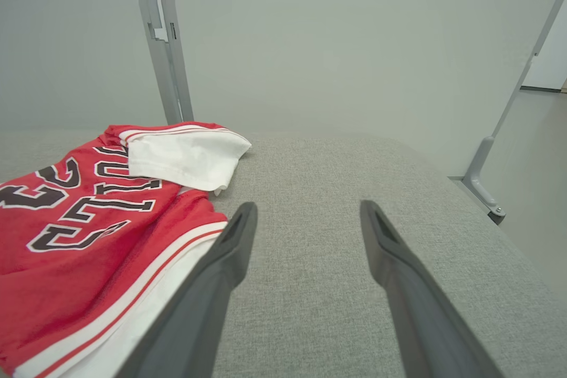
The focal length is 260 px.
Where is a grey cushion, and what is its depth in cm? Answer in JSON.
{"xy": [330, 168], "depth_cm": 35.6}
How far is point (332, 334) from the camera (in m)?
0.182
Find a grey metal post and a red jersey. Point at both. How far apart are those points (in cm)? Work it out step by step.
Grey metal post: at (165, 57), depth ≈ 60.8 cm
Red jersey: at (69, 251), depth ≈ 18.6 cm
Gap across the image ≈ 38.6 cm
Depth gap = 60.8 - 18.6 = 42.2 cm
Straight-line distance = √(gap across the image² + depth gap²) = √(38.6² + 42.2²) = 57.2 cm
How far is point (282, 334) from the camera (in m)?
0.179
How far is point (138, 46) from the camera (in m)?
0.584
